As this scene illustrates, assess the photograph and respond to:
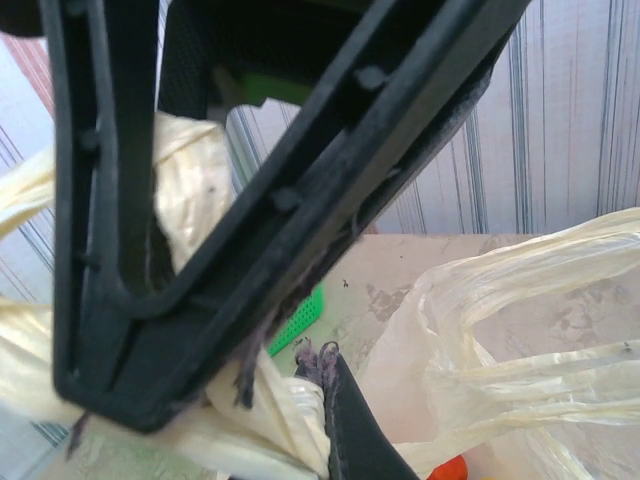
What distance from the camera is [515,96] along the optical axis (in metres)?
0.583

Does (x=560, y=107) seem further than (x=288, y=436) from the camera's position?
Yes

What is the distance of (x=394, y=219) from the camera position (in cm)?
79.7

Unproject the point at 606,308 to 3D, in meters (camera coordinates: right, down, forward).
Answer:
(0.348, 0.085, 0.462)

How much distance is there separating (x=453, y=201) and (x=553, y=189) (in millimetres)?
161

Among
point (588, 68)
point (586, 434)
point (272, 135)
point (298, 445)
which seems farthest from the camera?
point (272, 135)

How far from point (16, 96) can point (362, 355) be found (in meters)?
0.582

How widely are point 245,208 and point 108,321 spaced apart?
0.96 inches

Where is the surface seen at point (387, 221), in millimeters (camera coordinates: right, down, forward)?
(148, -33, 807)

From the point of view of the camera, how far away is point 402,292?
593 mm

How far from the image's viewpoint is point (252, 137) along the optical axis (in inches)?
32.97

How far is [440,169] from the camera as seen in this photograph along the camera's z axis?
0.697 meters

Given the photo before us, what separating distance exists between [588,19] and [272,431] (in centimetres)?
64.7

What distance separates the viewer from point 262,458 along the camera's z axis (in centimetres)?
6.4

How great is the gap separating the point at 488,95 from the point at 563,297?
319 millimetres

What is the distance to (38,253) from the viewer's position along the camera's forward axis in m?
0.545

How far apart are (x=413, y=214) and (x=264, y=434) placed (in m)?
0.739

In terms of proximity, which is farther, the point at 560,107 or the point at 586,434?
the point at 560,107

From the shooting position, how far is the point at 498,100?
1.958 ft

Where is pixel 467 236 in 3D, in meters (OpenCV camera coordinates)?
(0.260, -0.002, 0.667)

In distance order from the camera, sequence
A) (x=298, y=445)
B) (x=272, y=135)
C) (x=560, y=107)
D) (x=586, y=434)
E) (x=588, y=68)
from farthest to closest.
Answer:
1. (x=272, y=135)
2. (x=560, y=107)
3. (x=588, y=68)
4. (x=586, y=434)
5. (x=298, y=445)

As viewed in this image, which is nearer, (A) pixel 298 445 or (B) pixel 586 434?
(A) pixel 298 445

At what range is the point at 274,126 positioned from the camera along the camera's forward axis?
0.799m
